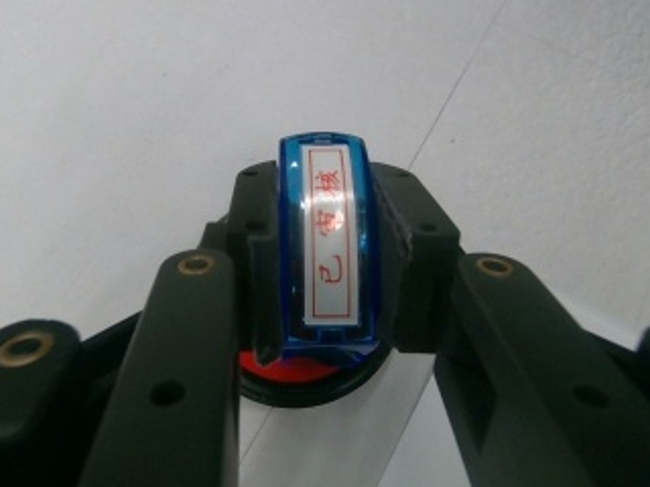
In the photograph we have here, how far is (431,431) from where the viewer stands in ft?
0.456

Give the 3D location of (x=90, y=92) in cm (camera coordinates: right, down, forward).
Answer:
(-9.6, -6.2, 17.2)

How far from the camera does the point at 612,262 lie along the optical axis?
0.535 feet

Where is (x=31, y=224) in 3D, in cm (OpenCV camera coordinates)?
(-10.6, -0.7, 15.2)

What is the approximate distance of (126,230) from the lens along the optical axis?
6.04 inches

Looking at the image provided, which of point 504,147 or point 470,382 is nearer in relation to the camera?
point 470,382

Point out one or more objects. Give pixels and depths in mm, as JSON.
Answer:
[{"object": "blue stamp", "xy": [326, 266], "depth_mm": 92}]

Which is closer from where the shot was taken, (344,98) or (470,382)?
(470,382)

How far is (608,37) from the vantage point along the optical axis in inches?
7.84

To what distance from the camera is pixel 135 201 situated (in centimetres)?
15.7

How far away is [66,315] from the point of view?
14.1 centimetres

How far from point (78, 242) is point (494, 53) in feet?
0.602

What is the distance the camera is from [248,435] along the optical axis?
0.134 meters

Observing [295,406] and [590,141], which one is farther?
[590,141]

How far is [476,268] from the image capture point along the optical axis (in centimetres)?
8.1

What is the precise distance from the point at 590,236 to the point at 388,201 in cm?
10.8

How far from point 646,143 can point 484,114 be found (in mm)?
64

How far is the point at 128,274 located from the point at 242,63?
0.322 feet
